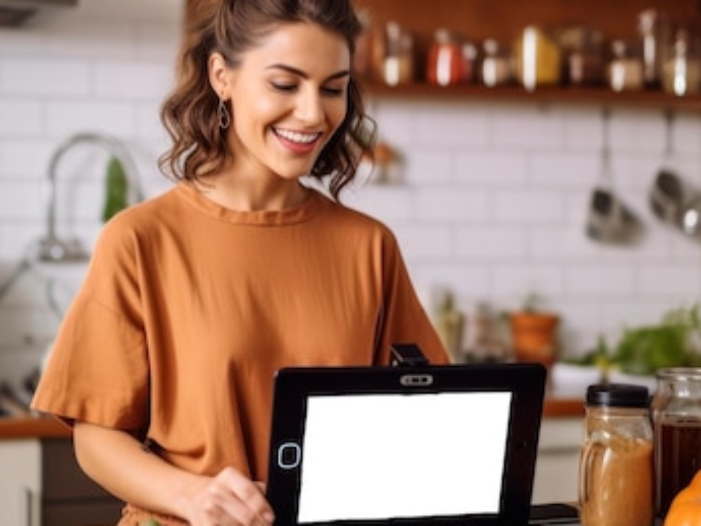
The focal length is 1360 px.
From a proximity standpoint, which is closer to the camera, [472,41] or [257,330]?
[257,330]

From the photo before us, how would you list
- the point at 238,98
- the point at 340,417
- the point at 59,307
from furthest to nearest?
1. the point at 59,307
2. the point at 238,98
3. the point at 340,417

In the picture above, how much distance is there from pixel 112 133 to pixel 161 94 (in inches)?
7.7

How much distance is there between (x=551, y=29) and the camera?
446 centimetres

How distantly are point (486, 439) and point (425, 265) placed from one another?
8.14ft

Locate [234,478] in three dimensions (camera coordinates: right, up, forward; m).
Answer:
(-0.16, -0.30, 1.86)

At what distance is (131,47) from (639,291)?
191 cm

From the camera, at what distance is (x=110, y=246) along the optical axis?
217 centimetres

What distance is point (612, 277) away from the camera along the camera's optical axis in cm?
468

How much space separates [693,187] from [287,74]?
2931 mm

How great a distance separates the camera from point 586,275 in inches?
183

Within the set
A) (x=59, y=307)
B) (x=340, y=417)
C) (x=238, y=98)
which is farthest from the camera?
(x=59, y=307)

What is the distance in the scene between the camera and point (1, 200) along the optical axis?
3957 millimetres

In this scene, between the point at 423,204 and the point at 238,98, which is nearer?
the point at 238,98

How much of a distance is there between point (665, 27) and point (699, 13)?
12.0 inches

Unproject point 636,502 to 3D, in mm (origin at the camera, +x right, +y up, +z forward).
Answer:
(420, -352, 2025)

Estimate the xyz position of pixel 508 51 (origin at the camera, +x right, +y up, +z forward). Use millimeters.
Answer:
(507, 678, 4412)

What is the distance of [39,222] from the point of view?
4006 millimetres

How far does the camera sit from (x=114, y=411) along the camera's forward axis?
2122 mm

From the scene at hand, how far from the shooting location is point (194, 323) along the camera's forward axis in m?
2.18

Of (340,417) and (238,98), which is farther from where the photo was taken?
(238,98)

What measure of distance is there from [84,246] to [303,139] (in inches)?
80.7

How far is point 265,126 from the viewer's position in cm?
214
